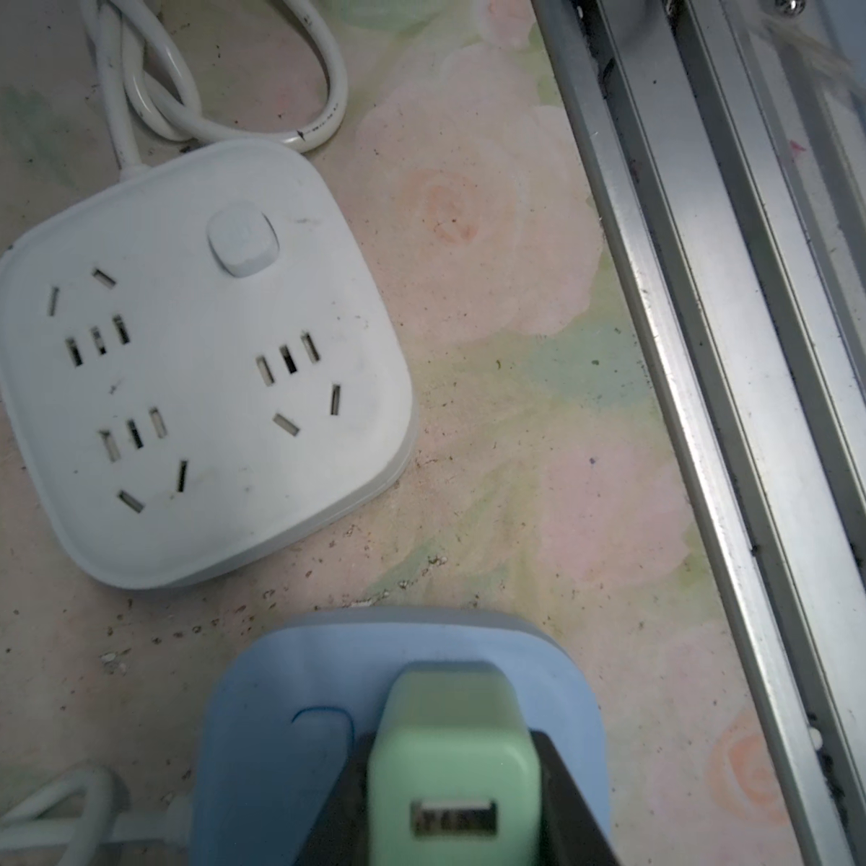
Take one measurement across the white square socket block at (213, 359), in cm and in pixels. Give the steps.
Physical size ≈ 9.8 cm
Opposite edges: (18, 443), (376, 290)
Size in pixels = √((376 - 18)² + (443 - 290)²) = 389 px
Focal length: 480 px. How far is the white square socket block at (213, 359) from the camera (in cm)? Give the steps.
Depth = focal length × physical size / size in pixels = 480 × 9.8 / 389 = 12.1 cm
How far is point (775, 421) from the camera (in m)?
0.155
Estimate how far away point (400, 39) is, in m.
0.168
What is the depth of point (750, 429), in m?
0.155
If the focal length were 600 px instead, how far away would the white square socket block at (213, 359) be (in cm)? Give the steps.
Depth = focal length × physical size / size in pixels = 600 × 9.8 / 389 = 15.1 cm
